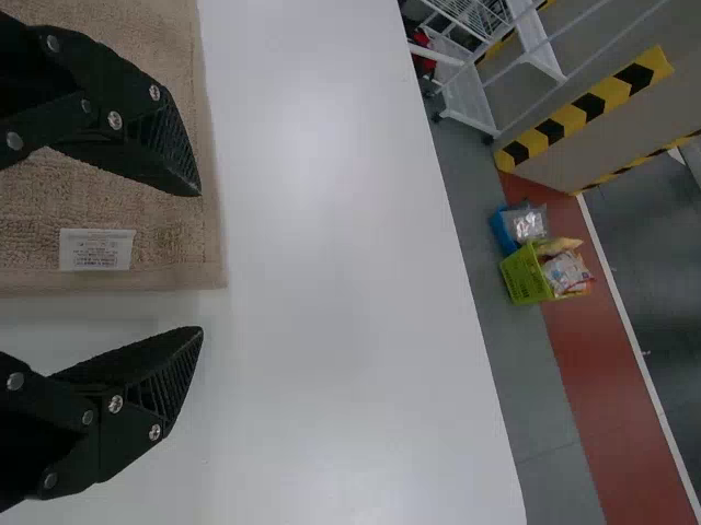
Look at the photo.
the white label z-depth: 19.1 cm
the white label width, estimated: 1.9 cm
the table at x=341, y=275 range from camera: 27.4 cm
